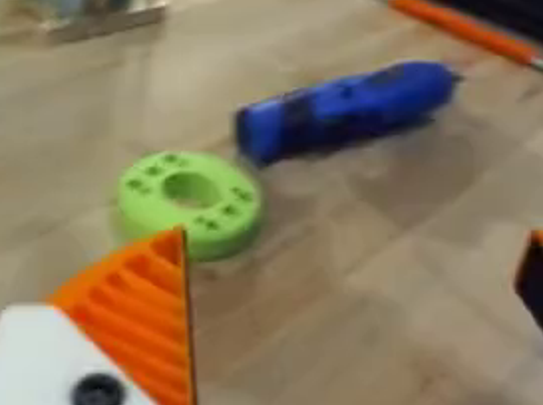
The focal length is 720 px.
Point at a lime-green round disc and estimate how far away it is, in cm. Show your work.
Pixel: (185, 189)
Opposite edges: (120, 180), (256, 225)
Size in pixels = √((256 − 120)² + (225 − 180)²) = 143 px
Actual size ≈ 8.9 cm
Depth = focal length × actual size ÷ size in pixels = 720 × 8.9 ÷ 143 = 44.8 cm
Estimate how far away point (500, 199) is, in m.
0.525
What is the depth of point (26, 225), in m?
0.437
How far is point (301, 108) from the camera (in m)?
0.514
